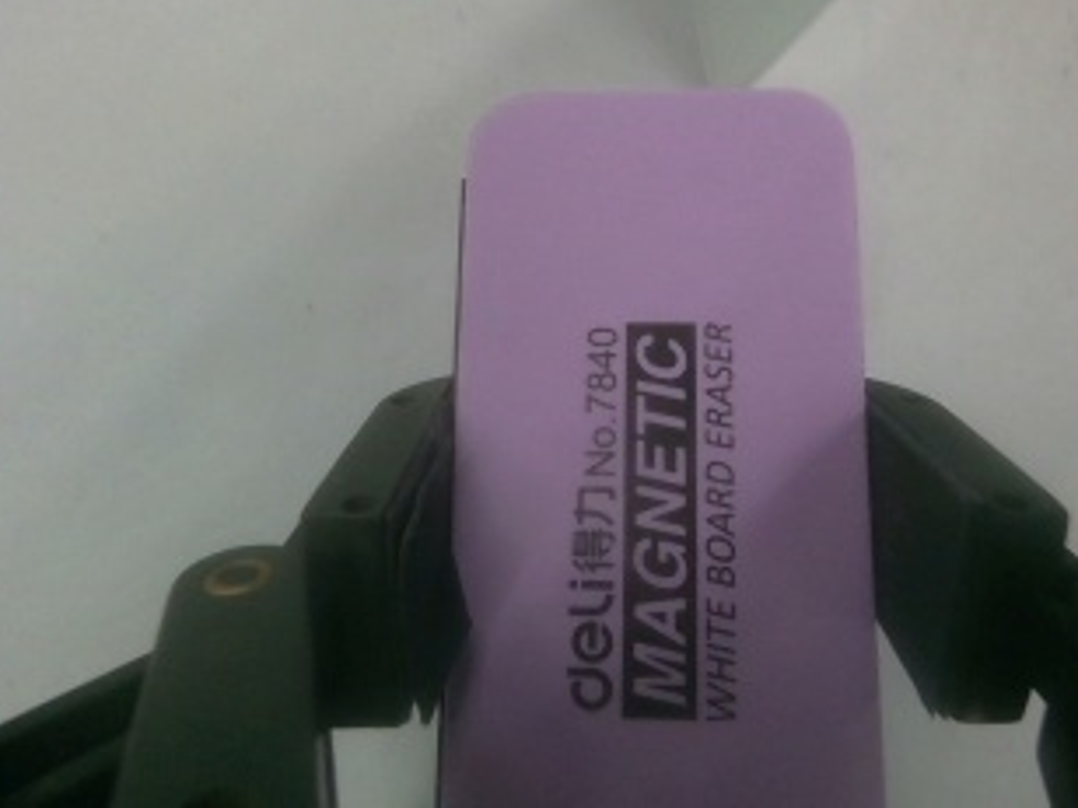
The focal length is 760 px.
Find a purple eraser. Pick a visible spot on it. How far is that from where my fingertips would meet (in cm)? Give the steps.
Where the fingertips would meet: pixel (642, 439), depth ≈ 11.4 cm
Purple eraser: pixel (663, 687), depth ≈ 8.5 cm
Ahead = object depth − fingertip depth = 8.5 − 11.4 = -2.9 cm
Right of the fingertips ≈ 0.0 cm
Down from the fingertips ≈ 2.6 cm
Straight-line distance = √(ahead² + right² + down²) = √((-2.9)² + 0.0² + 2.6²) = 3.9 cm
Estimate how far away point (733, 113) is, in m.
0.10
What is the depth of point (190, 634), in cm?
6.1
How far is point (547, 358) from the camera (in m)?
0.09
